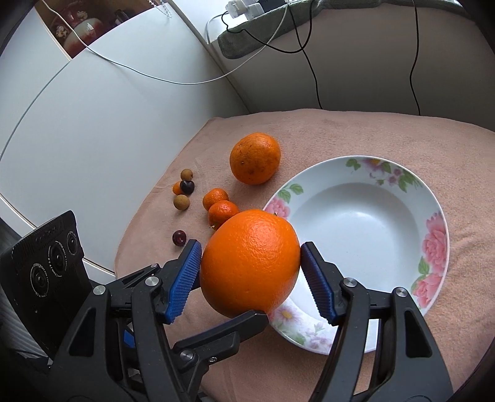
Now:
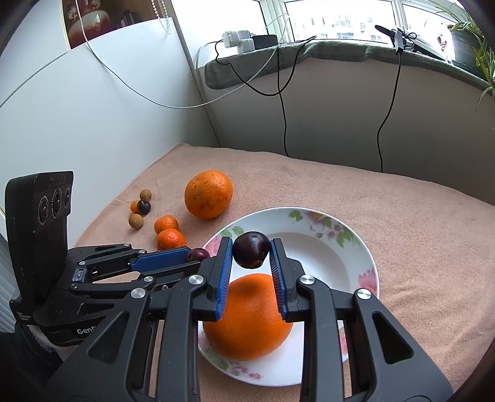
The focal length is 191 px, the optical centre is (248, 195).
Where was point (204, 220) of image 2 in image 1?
[256, 186]
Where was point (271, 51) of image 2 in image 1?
[282, 10]
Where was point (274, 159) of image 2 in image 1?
[314, 113]
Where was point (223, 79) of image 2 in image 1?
[240, 48]
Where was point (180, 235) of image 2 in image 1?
[233, 205]
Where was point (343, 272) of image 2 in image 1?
[410, 219]
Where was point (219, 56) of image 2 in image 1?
[229, 27]
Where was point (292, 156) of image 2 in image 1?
[330, 109]
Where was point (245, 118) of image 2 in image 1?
[273, 80]
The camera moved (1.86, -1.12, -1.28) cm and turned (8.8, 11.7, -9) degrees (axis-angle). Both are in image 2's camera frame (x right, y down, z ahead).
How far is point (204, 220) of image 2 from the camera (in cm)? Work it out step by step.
In image 1: (256, 186)
Lens distortion: small
Corrected for the turn = (256, 186) rotated by (-8.8, -11.7, 9) degrees = (216, 214)
Parallax in x = 216 − 204 = 12 px
Pixels from centre = 216 − 248 = -32 px
Depth = (focal length × move right − pixels from centre × move ahead) / parallax = (191 × 1.86 − (-32) × (-1.28)) / 12 = (355.26 − 40.96) / 12 = 314.3 / 12 = 26.2 cm
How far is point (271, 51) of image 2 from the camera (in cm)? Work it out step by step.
In image 1: (282, 10)
Lens distortion: too large to triangulate
Estimated depth ≈ 32.6 cm
